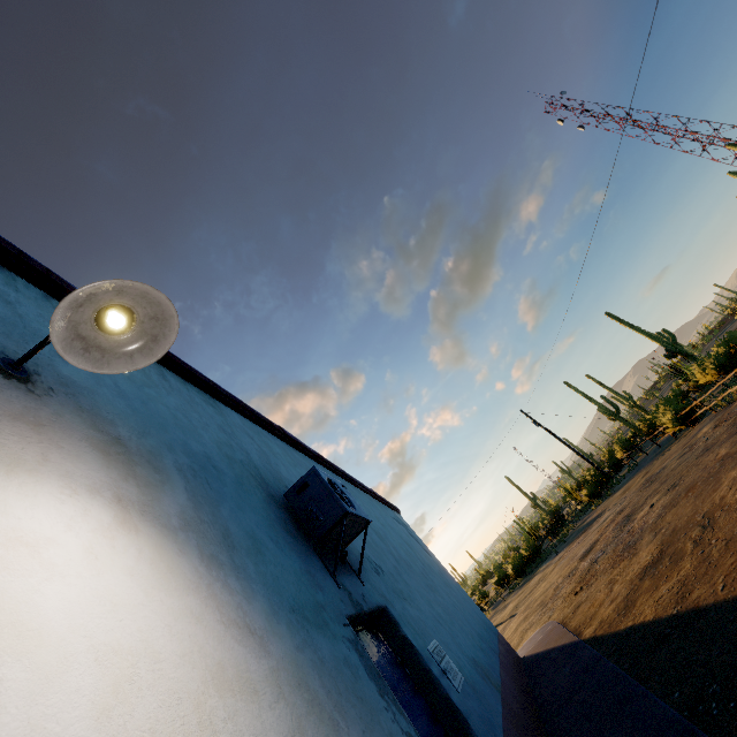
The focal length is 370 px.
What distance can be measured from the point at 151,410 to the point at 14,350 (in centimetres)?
87

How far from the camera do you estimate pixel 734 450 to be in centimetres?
845

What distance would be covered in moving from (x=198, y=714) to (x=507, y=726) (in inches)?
168

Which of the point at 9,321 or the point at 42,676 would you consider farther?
the point at 9,321

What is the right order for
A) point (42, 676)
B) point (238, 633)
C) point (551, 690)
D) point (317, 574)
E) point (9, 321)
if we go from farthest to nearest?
point (551, 690), point (317, 574), point (9, 321), point (238, 633), point (42, 676)

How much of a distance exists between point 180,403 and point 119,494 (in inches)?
62.6

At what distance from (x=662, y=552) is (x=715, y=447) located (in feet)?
18.3

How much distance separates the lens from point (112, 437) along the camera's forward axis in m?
1.91

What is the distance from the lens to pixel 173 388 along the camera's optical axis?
3252mm

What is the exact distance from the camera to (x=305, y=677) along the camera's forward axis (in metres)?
1.73

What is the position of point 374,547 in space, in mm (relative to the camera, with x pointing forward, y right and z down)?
(5133, 88, 2494)

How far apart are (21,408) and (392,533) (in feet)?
23.0

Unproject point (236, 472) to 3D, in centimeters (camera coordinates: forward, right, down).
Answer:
(298, -107, 84)

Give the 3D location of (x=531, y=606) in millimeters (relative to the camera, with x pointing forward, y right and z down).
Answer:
(15000, 6633, 9680)

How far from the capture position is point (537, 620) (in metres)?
12.0

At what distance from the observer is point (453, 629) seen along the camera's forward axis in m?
5.30

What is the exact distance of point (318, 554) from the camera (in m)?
3.07

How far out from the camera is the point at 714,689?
3174 mm

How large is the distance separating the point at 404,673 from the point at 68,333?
11.8 ft

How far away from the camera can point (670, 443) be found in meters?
21.6

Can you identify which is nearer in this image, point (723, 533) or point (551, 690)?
point (723, 533)

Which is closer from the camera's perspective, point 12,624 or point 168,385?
point 12,624

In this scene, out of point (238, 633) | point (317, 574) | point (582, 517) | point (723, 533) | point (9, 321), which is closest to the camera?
point (238, 633)
